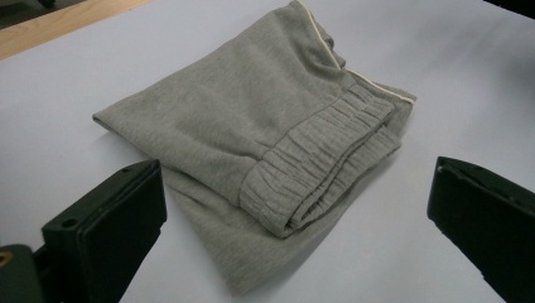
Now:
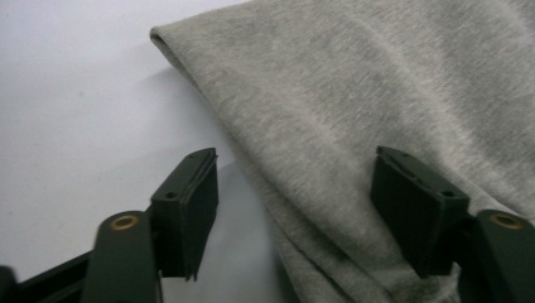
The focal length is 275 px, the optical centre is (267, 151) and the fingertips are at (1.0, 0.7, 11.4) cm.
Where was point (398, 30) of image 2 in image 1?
[221, 85]
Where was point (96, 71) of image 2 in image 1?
[66, 143]
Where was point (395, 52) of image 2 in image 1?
[219, 95]
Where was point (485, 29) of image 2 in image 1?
[255, 75]
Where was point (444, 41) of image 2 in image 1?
[242, 84]
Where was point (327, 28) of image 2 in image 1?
[184, 92]
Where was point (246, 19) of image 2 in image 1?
[140, 99]
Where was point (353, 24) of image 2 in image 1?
[196, 87]
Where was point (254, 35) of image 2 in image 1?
[146, 105]
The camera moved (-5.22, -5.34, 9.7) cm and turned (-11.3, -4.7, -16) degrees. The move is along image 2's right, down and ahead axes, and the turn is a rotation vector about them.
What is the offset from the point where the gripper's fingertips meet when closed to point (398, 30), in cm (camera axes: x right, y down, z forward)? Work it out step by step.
In image 1: (221, 85)
Lens distortion: small
Without the rotation = (221, 85) rotated by (11.3, 4.7, 16) degrees = (270, 17)
Disparity in x = 270 − 398 = -128 px
Pixels from centre = 270 − 267 = 3 px
Depth = (focal length × move right − pixels from centre × move ahead) ÷ disparity = (275 × (-5.22) − 3 × 9.7) ÷ (-128) = (-1435.5 − 29.1) ÷ (-128) = -1464.6 ÷ (-128) = 11.4 cm
Right of the camera = (x − centre x) × depth ÷ focal length = (398 − 267) × 11.4 ÷ 275 = 5.4 cm
Down from the camera = (y − centre y) × depth ÷ focal length = (30 − 151) × 11.4 ÷ 275 = -5.0 cm
From the fingertips = (right, down, depth) − fingertips = (5.4, -5.0, 11.4) − (1.0, 0.7, 11.4) = (4.4, -5.7, 0.0) cm
Is that point where the fingertips would close? no
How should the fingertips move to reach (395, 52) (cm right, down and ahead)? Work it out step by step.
In image 1: (219, 95)
Lens distortion: small
Without the rotation = (219, 95) rotated by (11.3, 4.7, 16) degrees = (265, 28)
Disparity in x = 265 − 395 = -130 px
Pixels from centre = 265 − 267 = -2 px
Depth = (focal length × move right − pixels from centre × move ahead) ÷ disparity = (275 × (-5.22) − (-2) × 9.7) ÷ (-130) = (-1435.5 − (-19.4)) ÷ (-130) = -1416.1 ÷ (-130) = 10.9 cm
Right of the camera = (x − centre x) × depth ÷ focal length = (395 − 267) × 10.9 ÷ 275 = 5.1 cm
Down from the camera = (y − centre y) × depth ÷ focal length = (52 − 151) × 10.9 ÷ 275 = -3.9 cm
From the fingertips = (right, down, depth) − fingertips = (5.1, -3.9, 10.9) − (1.0, 0.7, 11.4) = (4.1, -4.6, -0.5) cm
Is that point where the fingertips would close? no
